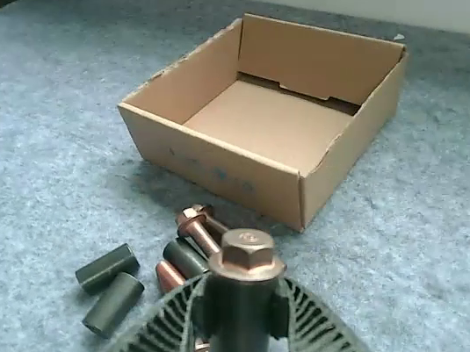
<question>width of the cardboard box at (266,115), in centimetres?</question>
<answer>16.1 cm.</answer>
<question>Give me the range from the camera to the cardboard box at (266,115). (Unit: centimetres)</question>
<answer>33.6 cm.</answer>
